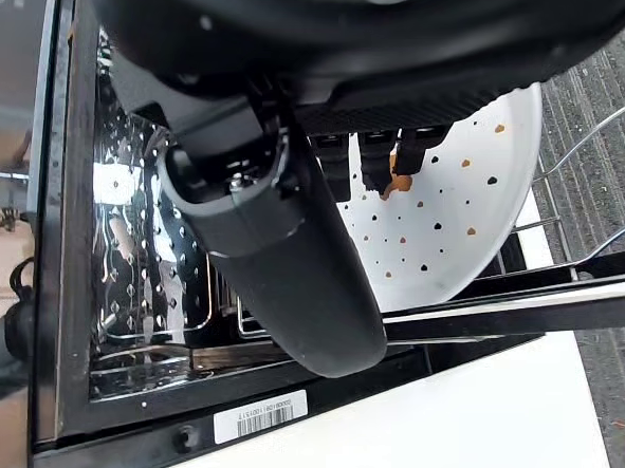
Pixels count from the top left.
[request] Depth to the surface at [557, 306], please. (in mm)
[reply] Looks like 103 mm.
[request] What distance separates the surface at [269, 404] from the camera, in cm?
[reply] I'd estimate 21 cm.
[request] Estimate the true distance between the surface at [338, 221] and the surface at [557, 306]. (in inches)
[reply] It's about 3 in.
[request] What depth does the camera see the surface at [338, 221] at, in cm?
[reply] 7 cm.
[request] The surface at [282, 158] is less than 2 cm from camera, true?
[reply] no
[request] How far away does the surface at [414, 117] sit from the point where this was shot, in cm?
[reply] Approximately 7 cm.
